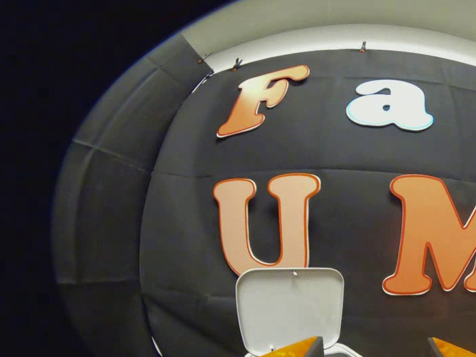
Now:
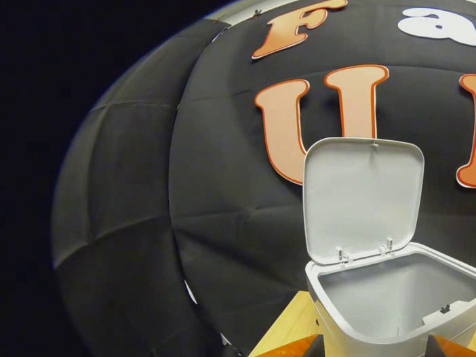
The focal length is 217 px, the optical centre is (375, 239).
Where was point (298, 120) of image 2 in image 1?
[246, 223]
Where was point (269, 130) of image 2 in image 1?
[224, 227]
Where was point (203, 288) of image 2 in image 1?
[167, 346]
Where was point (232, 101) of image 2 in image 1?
[196, 185]
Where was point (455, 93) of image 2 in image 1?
[385, 200]
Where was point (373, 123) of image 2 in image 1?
[305, 238]
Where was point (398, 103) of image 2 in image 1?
[330, 213]
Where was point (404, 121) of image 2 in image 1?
[335, 232]
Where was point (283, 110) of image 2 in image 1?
[235, 210]
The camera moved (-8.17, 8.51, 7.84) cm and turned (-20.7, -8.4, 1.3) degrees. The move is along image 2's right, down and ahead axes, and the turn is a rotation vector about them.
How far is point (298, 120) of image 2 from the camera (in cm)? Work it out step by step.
Same point in image 1: (246, 223)
Lens distortion: too large to triangulate
Estimated depth ≈ 38.5 cm
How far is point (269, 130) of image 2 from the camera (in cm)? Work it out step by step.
Same point in image 1: (224, 227)
Lens distortion: too large to triangulate
Estimated depth ≈ 39.4 cm
